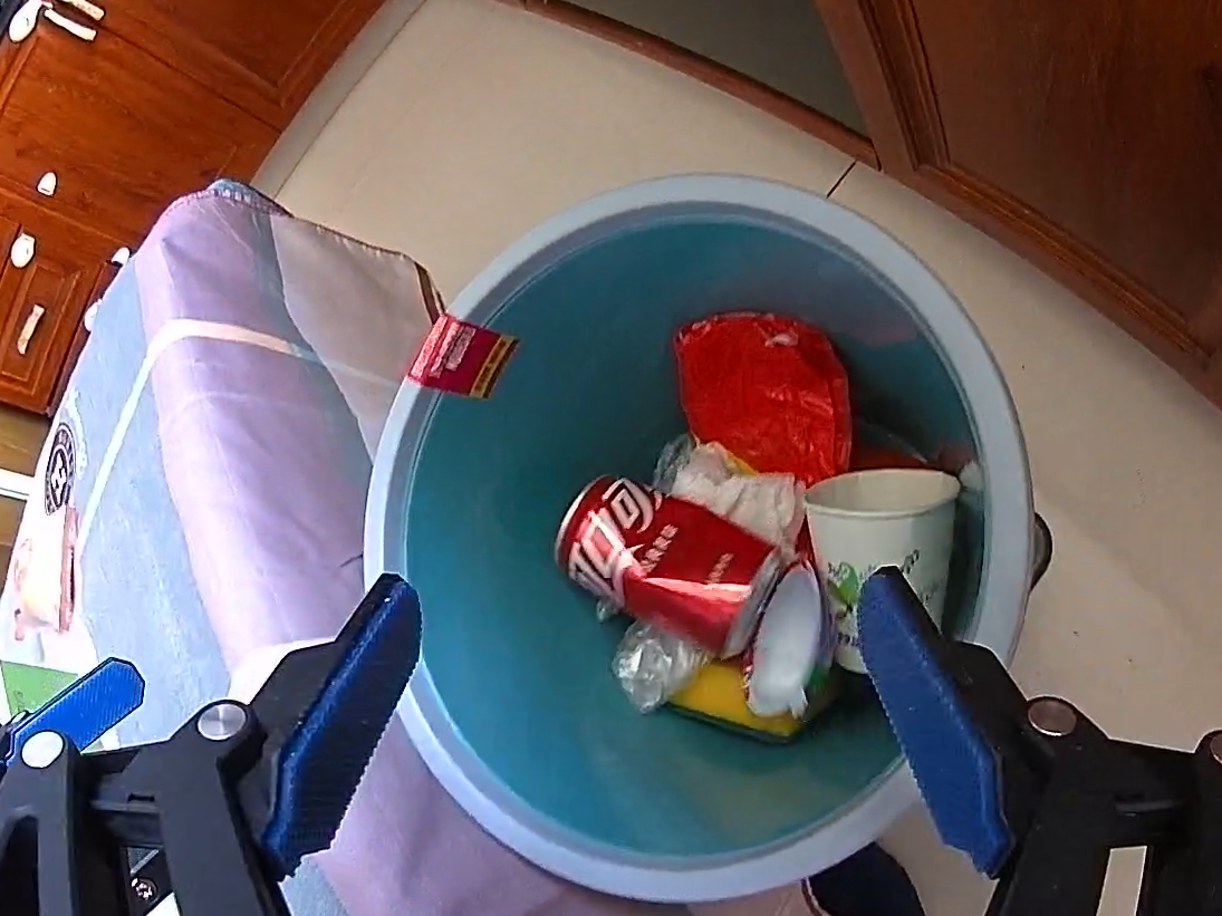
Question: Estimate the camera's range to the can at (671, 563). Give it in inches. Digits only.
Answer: 11.3

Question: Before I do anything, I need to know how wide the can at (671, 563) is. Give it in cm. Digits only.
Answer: 5.7

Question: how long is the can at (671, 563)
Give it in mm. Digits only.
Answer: 96

